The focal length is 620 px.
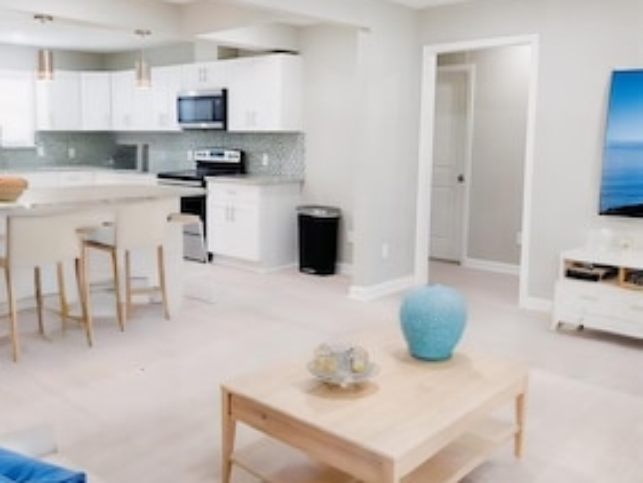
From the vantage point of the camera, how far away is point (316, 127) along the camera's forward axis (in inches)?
249

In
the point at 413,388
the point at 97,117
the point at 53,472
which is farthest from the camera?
the point at 97,117

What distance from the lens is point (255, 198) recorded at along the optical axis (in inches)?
243

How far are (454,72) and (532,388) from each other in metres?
4.10

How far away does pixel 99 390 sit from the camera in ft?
11.1

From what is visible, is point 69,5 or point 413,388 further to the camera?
point 69,5

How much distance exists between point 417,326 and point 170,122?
17.5ft

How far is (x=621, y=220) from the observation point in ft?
15.5

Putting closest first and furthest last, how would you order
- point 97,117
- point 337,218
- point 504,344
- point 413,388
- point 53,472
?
1. point 53,472
2. point 413,388
3. point 504,344
4. point 337,218
5. point 97,117

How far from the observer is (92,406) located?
3.19 meters

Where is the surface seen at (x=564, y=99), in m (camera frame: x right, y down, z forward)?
(1.81, -1.09, 4.84)

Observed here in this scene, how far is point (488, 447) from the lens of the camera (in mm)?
2612

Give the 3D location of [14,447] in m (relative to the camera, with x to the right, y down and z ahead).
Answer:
(-0.88, 0.58, 1.74)

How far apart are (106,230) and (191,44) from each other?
130 inches

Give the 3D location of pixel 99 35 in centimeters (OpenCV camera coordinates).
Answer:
(-244, -226, 651)

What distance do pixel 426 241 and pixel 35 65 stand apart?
5335mm

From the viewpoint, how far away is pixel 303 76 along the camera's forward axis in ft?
20.7

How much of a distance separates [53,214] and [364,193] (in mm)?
2541

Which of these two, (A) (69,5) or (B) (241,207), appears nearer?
(A) (69,5)

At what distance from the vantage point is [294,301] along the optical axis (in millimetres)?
5267

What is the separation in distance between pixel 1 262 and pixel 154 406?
4.76 feet

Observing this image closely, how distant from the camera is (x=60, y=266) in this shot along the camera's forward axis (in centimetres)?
427

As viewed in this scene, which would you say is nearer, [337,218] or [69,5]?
[69,5]
